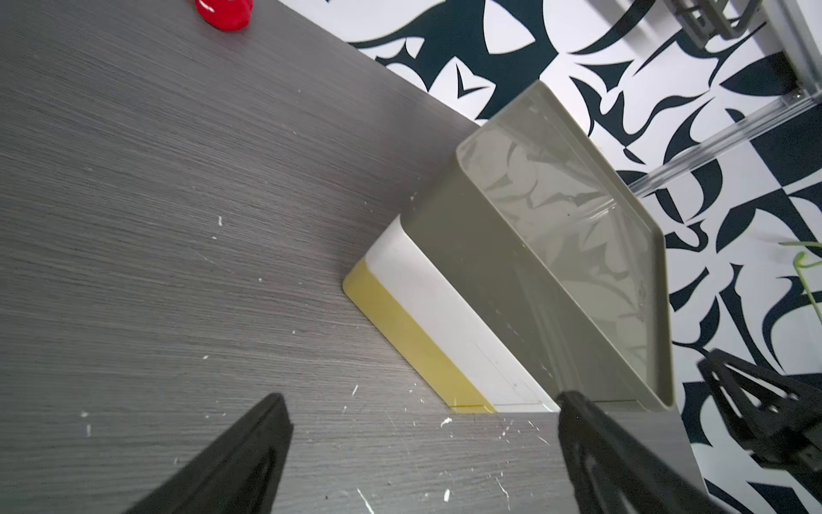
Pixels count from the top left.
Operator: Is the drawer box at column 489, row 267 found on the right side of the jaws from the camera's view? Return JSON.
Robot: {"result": true}
